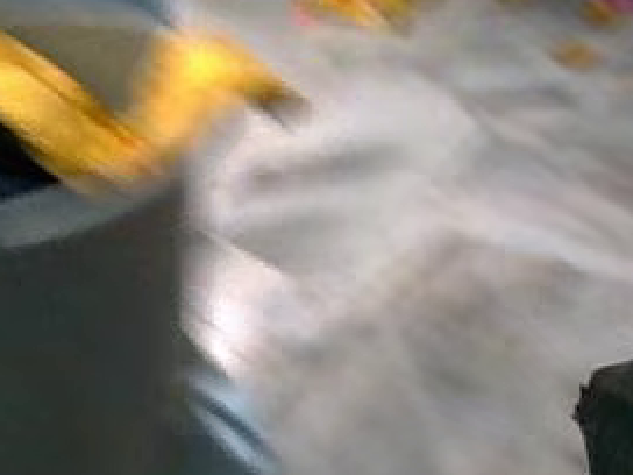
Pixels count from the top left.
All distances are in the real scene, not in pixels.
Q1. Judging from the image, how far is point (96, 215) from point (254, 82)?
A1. It's about 0.151 m.

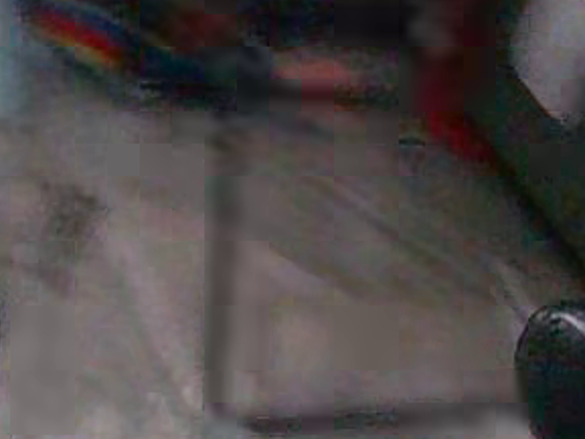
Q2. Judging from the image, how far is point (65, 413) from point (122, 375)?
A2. It's about 0.092 m.

